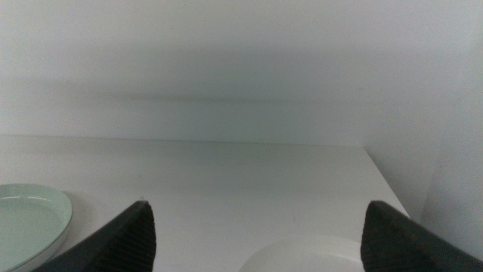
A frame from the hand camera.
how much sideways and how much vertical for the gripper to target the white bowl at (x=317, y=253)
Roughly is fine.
8 cm right and 18 cm down
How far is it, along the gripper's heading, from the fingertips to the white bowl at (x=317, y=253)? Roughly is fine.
21 cm
